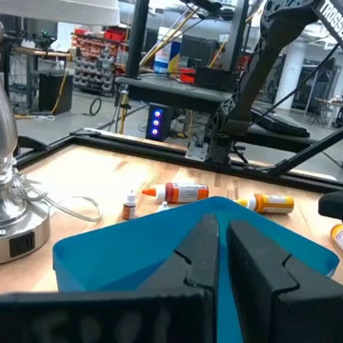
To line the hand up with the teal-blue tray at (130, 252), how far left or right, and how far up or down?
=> left by 8.9 centimetres, down by 14.8 centimetres
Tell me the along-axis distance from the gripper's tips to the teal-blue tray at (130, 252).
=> roughly 20.5 centimetres
